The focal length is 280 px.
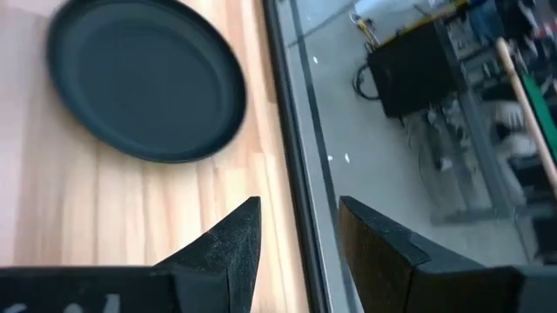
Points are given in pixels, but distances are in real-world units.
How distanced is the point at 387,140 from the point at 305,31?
1073 mm

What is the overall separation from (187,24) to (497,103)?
293.5 centimetres

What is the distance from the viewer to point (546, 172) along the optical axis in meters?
1.768

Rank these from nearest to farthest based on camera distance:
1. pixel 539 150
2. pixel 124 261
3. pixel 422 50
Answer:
pixel 124 261 < pixel 539 150 < pixel 422 50

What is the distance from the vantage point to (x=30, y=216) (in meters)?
0.216

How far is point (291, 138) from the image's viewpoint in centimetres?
39.8

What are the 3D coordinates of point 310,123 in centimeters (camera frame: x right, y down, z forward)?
(21.1, -21.5, 177.0)

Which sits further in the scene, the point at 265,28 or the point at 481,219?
the point at 481,219

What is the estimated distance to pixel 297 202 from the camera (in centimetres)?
38.0

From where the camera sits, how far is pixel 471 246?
8.973ft

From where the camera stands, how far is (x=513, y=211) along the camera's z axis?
2039 millimetres

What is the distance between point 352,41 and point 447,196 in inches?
67.35

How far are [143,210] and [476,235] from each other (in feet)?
11.480

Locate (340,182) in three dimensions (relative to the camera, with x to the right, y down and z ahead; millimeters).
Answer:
(408, 152, 1794)

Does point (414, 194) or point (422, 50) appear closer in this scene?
point (422, 50)

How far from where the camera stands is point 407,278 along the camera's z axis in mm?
61

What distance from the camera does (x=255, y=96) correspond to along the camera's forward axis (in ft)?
1.298
